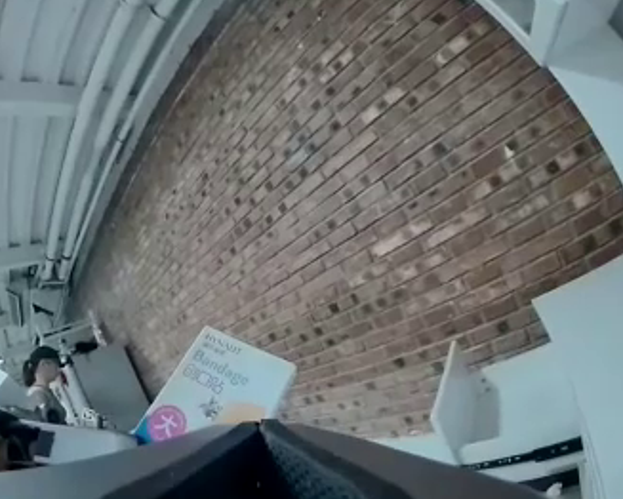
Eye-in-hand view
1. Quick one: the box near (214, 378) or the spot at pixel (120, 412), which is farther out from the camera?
The spot at pixel (120, 412) is further away.
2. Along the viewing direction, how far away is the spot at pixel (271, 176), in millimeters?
1247 millimeters or so.
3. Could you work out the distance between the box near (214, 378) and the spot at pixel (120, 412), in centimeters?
Approximately 259.9 centimeters.
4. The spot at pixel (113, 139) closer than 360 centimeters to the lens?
yes
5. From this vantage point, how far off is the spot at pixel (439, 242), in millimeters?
Close to 952 millimeters.
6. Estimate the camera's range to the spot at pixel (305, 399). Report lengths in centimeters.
Estimated at 129.5 centimeters.
